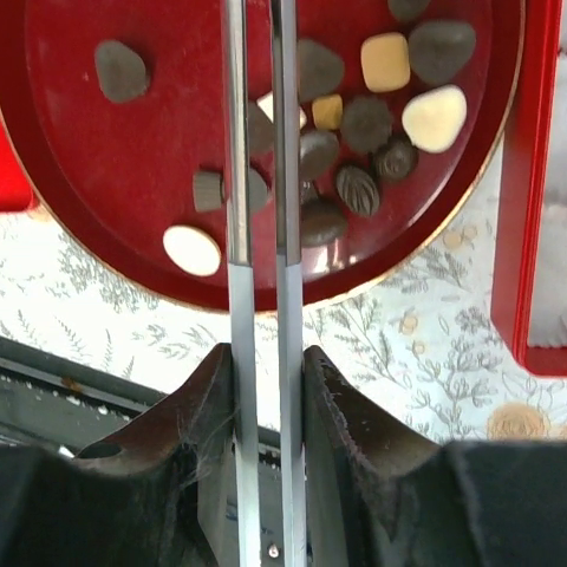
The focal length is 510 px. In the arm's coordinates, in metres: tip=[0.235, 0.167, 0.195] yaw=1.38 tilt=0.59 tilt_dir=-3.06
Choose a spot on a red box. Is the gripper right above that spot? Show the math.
Red box: pixel (523, 177)
Where the gripper would land: (322, 234)
Offset right in the image ≈ 0.103 m
Offset up in the image ≈ 0.037 m
Image right, in the arm's axes = (cos(yaw), sin(yaw)) = (cos(1.38), sin(1.38)) = (0.190, 0.982)
Image up, in the arm's axes = (-sin(yaw), cos(yaw)) = (-0.982, 0.190)
Move = offset right × image right + offset up × image up = 0.103 × (0.190, 0.982) + 0.037 × (-0.982, 0.190) = (-0.017, 0.108) m
Goal = tip + move = (0.235, 0.167) + (-0.017, 0.108) = (0.218, 0.275) m
Distance to move = √((-0.017)² + 0.108²) = 0.109 m
Lined up (within 0.02 m)? 0.109 ≥ 0.02, so no
